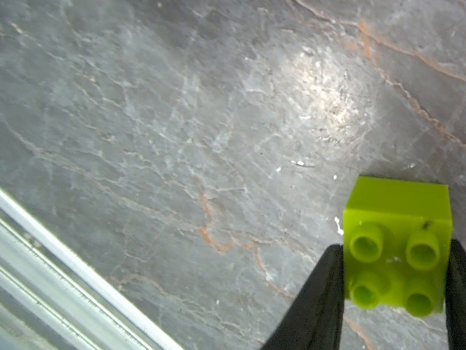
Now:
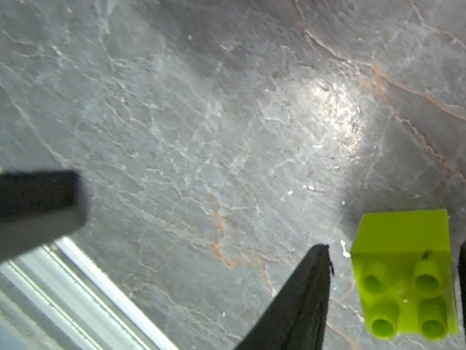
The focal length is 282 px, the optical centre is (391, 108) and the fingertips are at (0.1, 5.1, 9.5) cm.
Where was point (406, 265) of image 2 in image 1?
[402, 233]
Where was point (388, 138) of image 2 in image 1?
[379, 104]
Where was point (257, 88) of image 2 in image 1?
[235, 57]
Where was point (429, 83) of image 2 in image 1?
[420, 41]
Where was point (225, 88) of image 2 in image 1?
[201, 59]
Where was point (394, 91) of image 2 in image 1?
[383, 51]
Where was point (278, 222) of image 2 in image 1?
[267, 201]
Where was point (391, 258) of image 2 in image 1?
[386, 223]
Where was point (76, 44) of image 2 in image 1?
[37, 19]
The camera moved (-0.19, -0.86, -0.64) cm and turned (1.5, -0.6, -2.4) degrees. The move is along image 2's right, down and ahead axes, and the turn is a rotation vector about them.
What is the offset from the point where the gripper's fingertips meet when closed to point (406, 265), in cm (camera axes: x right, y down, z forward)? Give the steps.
In image 1: (402, 233)
Lens distortion: small, but non-square pixels can throw off triangulation
Estimated depth ≈ 8.4 cm
Right of the camera ≈ 0.5 cm
Down from the camera ≈ 4.4 cm
From the fingertips = (right, down, depth) - fingertips = (0.5, 4.4, 8.4) - (0.1, 5.1, 9.5) = (0.4, -0.7, -1.1) cm
Between the fingers? maybe
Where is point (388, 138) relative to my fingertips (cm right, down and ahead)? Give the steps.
In image 1: (379, 104)
Lens distortion: small, but non-square pixels can throw off triangulation
Estimated depth ≈ 9.7 cm
Right of the camera = (x - centre x) * depth / focal length = (388 - 391) * 9.7 / 282 = -0.1 cm
Down from the camera = (y - centre y) * depth / focal length = (138 - 108) * 9.7 / 282 = 1.0 cm
From the fingertips = (right, down, depth) - fingertips = (-0.1, 1.0, 9.7) - (0.1, 5.1, 9.5) = (-0.2, -4.1, 0.2) cm
Between the fingers? no
